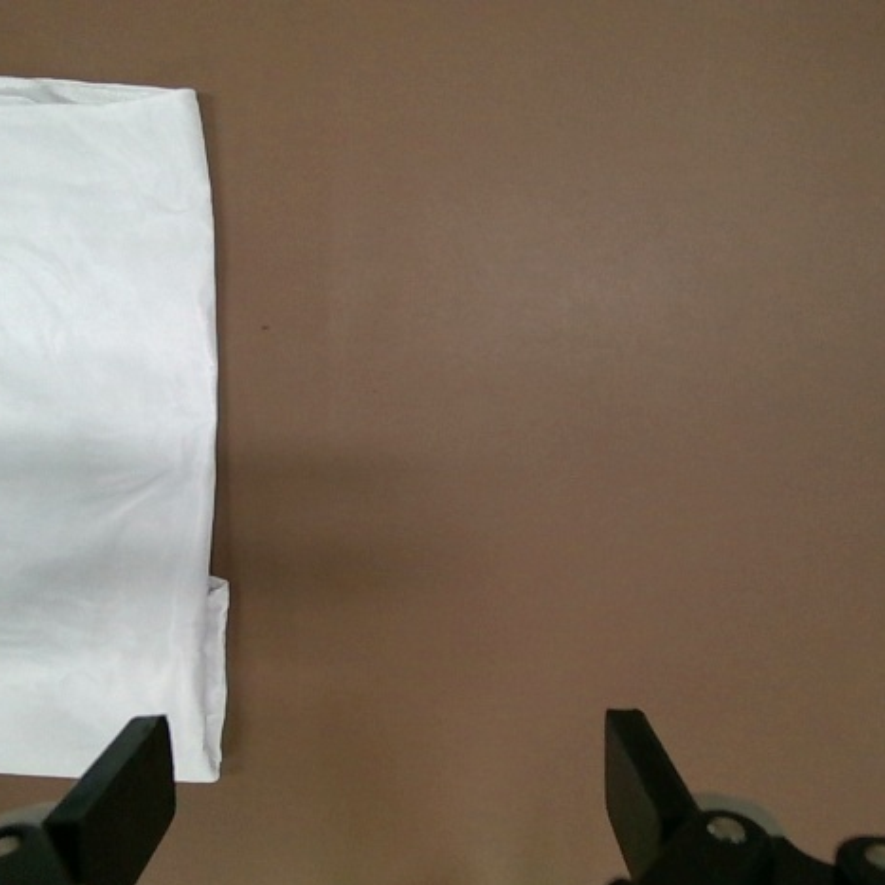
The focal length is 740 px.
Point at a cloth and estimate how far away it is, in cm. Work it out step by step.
Pixel: (23, 597)
Edge pixels: (27, 80), (27, 772)
Size in the image = 772 - 80 = 692 px
Actual size ~ 60.4 cm
Distance from the camera = focal length * actual size / size in the image = 740 * 60.4 / 692 = 64.6 cm
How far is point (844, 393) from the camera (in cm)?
62.9
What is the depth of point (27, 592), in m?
0.644
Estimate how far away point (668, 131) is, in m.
0.602
